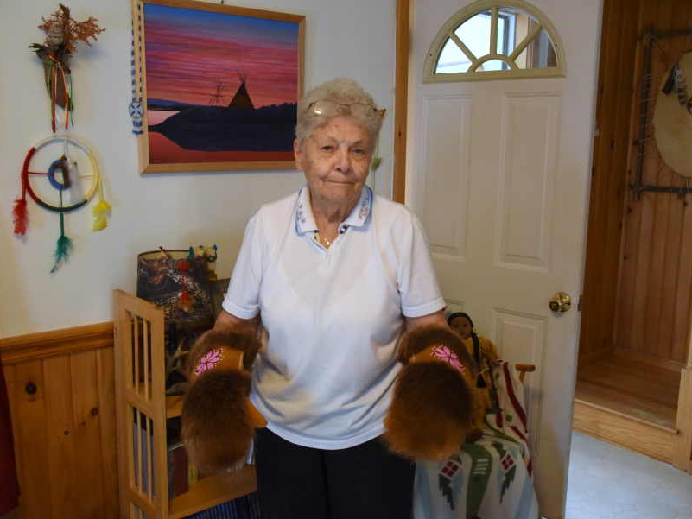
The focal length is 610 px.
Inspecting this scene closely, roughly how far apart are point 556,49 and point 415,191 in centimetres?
77

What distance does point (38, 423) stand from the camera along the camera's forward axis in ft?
5.92

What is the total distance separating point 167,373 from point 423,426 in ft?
2.98

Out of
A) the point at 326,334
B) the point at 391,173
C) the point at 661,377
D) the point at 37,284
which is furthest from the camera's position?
the point at 661,377

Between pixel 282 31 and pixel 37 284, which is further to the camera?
pixel 282 31

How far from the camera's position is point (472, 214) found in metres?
2.39

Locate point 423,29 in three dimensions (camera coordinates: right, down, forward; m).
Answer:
(0.31, -0.93, 2.47)

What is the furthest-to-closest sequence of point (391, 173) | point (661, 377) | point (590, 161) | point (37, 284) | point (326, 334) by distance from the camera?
1. point (661, 377)
2. point (391, 173)
3. point (590, 161)
4. point (37, 284)
5. point (326, 334)

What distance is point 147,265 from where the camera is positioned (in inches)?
69.1

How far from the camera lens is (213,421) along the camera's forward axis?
1.24m

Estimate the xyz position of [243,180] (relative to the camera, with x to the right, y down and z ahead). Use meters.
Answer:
(-0.36, -0.28, 2.16)

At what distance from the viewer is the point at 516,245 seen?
2291 mm

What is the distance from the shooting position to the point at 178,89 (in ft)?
6.43

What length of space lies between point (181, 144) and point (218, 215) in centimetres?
27

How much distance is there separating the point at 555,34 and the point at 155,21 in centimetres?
133

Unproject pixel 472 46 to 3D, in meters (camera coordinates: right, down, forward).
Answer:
(0.48, -0.82, 2.34)

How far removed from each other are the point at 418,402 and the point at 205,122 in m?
1.25

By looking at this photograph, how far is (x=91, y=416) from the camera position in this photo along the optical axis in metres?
1.91

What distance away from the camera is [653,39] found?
3650 millimetres

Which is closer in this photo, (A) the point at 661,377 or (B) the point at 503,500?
(B) the point at 503,500

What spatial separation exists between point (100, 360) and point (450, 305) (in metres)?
1.35

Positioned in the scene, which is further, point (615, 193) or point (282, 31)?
point (615, 193)

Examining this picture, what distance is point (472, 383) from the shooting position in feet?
4.52
